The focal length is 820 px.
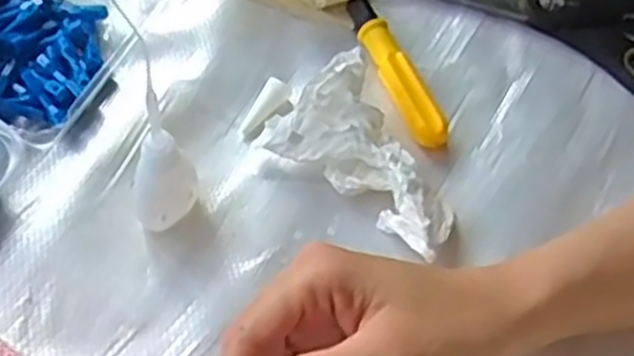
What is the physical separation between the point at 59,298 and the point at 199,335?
71 mm

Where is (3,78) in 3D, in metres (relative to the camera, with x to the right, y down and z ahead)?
(-0.171, -0.054, 0.433)

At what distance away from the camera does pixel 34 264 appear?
0.392 metres

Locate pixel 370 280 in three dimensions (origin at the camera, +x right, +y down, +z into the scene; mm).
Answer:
(20, 40, 326)

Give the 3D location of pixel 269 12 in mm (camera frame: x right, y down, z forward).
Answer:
(-28, -97, 479)

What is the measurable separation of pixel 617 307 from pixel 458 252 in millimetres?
79

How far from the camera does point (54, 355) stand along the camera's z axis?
0.371 meters

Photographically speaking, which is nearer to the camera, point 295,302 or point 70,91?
point 295,302

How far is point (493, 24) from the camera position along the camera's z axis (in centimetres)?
48.7

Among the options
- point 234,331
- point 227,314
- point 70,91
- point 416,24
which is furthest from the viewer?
point 416,24

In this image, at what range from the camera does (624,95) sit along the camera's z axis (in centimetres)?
46.8

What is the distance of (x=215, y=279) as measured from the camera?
0.396 m

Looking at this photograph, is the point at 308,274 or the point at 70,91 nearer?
the point at 308,274

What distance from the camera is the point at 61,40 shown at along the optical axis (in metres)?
0.447

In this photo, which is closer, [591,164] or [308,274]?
[308,274]

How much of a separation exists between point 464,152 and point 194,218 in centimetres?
14.7

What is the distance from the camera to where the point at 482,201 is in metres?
0.430

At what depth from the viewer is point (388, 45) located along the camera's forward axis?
1.503 ft

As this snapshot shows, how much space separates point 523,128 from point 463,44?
0.060 m

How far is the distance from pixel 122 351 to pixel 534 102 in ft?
0.846

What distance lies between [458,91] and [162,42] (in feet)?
0.553

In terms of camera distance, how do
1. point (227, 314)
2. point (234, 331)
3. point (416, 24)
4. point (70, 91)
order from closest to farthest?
1. point (234, 331)
2. point (227, 314)
3. point (70, 91)
4. point (416, 24)

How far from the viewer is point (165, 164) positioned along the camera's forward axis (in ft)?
1.197
